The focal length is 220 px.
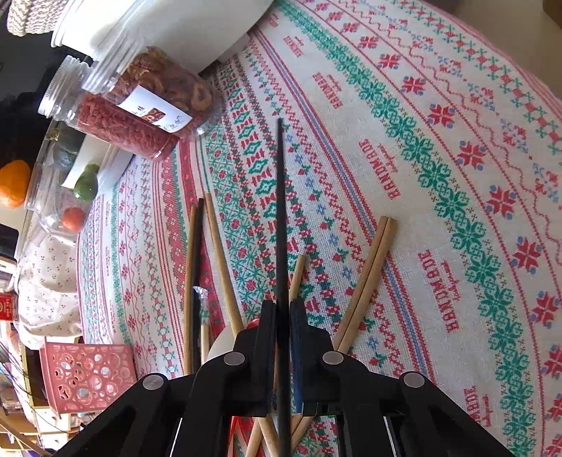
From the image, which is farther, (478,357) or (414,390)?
(478,357)

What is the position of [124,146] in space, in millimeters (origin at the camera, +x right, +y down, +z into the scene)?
(-157, -89, 210)

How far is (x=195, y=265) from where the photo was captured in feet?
0.605

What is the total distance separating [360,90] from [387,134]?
40 millimetres

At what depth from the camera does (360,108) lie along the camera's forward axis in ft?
0.461

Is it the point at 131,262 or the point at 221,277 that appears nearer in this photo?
the point at 221,277

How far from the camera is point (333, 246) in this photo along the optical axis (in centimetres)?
13.6

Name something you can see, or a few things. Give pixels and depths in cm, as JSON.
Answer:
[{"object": "basket", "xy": [88, 376], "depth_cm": 16.6}, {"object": "black chopstick", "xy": [281, 211], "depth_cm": 14.6}]

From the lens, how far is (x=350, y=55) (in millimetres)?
151

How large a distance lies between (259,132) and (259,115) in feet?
0.056

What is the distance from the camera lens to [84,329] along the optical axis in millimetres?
303

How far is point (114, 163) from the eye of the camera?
10.15 inches

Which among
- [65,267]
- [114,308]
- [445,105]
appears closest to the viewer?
[445,105]

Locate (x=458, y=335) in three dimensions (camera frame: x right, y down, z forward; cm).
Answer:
(8.1, 4.6, 9.2)

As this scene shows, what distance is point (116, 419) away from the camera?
1.84 inches

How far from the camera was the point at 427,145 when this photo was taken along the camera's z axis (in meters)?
0.116

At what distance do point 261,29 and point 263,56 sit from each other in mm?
56

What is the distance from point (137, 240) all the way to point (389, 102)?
0.258 metres
